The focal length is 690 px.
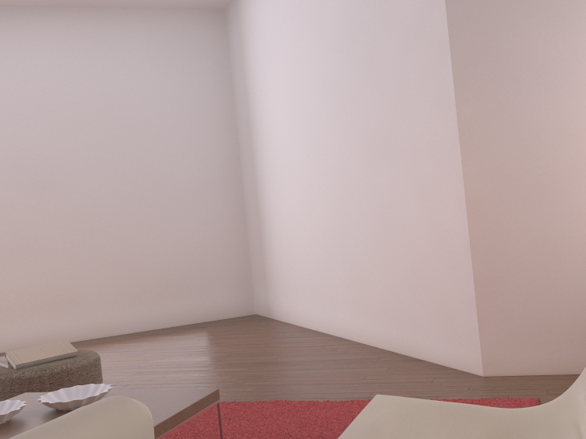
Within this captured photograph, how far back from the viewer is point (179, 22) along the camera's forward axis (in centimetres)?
719

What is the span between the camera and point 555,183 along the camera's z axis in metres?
3.55

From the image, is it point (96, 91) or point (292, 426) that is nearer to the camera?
point (292, 426)

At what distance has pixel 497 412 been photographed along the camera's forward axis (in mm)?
1998

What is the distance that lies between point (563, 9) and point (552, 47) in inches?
7.9

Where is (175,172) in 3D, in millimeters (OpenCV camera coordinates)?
(-1194, -482, 7123)

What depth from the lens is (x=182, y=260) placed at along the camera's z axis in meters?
7.12

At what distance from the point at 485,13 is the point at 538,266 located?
4.53 feet

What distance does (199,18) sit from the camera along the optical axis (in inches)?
286

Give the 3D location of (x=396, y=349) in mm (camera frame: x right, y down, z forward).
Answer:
(691, 868, 4598)

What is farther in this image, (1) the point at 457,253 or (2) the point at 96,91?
(2) the point at 96,91

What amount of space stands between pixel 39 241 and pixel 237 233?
6.30 feet

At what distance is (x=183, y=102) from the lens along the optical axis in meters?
7.17

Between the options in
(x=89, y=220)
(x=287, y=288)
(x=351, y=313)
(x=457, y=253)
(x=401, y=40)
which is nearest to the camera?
(x=457, y=253)

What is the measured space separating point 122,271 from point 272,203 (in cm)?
167

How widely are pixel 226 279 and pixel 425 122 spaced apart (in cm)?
374

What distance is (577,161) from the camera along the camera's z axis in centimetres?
351

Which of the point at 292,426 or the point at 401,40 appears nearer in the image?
the point at 292,426

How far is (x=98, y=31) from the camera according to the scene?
22.7 ft

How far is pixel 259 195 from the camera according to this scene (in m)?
6.89

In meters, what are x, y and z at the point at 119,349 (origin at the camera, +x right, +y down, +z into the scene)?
(-1.49, 1.12, 6.03)

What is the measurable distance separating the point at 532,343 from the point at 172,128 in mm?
4590

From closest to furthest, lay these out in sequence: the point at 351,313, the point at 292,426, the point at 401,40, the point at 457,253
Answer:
1. the point at 292,426
2. the point at 457,253
3. the point at 401,40
4. the point at 351,313
